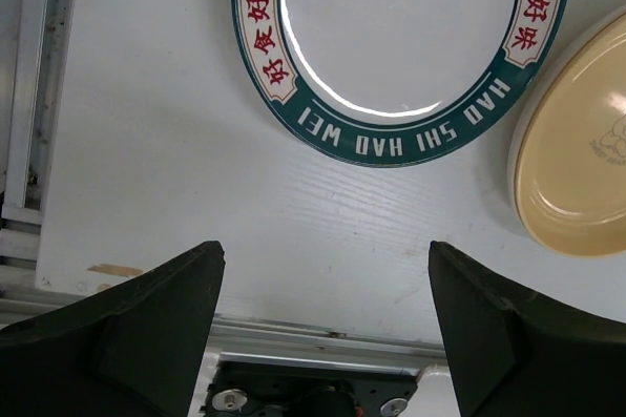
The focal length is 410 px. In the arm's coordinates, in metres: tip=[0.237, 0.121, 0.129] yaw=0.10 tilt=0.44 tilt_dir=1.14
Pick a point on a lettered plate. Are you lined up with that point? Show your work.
Lettered plate: at (385, 55)
Going straight down, the gripper lands at: (284, 139)
Offset right in the image: about 0.059 m
Offset up in the image: about 0.048 m
Image right, in the arm's axes = (cos(yaw), sin(yaw)) = (cos(0.10), sin(0.10)) = (0.995, 0.100)
Image up, in the arm's axes = (-sin(yaw), cos(yaw)) = (-0.100, 0.995)
Move = offset right * image right + offset up * image up = 0.059 * (0.995, 0.100) + 0.048 * (-0.100, 0.995) = (0.054, 0.054) m
New position = tip + move = (0.237, 0.121) + (0.054, 0.054) = (0.291, 0.175) m
Length of the move = sqrt(0.054^2 + 0.054^2) = 0.076 m
Lined up (within 0.02 m)? 0.076 >= 0.02, so no
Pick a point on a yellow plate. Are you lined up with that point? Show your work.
Yellow plate: at (591, 181)
Going straight down, the gripper lands at: (284, 139)
Offset right in the image: about 0.241 m
Offset up in the image: about -0.055 m
Image right, in the arm's axes = (cos(yaw), sin(yaw)) = (cos(0.10), sin(0.10)) = (0.995, 0.100)
Image up, in the arm's axes = (-sin(yaw), cos(yaw)) = (-0.100, 0.995)
Move = offset right * image right + offset up * image up = 0.241 * (0.995, 0.100) + (-0.055) * (-0.100, 0.995) = (0.245, -0.031) m
New position = tip + move = (0.237, 0.121) + (0.245, -0.031) = (0.482, 0.090) m
Length of the move = sqrt(0.245^2 + (-0.031)^2) = 0.247 m
Lined up (within 0.02 m)? 0.247 >= 0.02, so no
